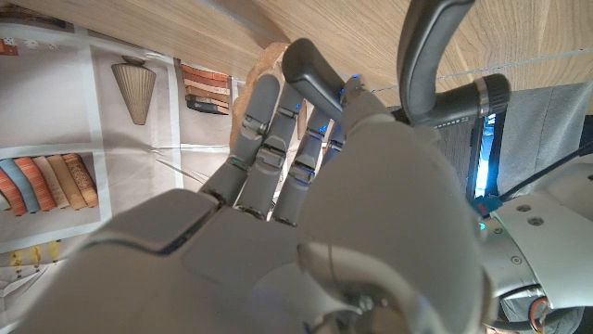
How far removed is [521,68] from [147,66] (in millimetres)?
830

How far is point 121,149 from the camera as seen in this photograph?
1.532ft

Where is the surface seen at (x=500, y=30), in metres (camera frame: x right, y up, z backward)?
(0.323, 0.214, -0.332)

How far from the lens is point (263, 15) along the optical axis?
1.094ft

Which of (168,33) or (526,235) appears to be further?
(168,33)

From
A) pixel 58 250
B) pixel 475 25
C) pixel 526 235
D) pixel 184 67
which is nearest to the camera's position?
pixel 526 235

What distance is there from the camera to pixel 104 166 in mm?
445

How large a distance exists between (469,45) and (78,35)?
74.3 centimetres

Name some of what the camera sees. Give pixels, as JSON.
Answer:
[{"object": "curved band", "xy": [435, 56]}]

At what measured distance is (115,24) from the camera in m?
0.386

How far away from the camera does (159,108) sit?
0.503 m

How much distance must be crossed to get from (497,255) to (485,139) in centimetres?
193.1

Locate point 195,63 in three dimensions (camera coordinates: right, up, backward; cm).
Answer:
(-27.2, 26.5, -53.5)

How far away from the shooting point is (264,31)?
0.377 meters

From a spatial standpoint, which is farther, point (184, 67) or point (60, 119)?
point (184, 67)

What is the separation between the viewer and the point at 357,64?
1.583ft

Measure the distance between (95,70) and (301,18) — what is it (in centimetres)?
42.7

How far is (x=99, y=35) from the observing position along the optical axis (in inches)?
16.49
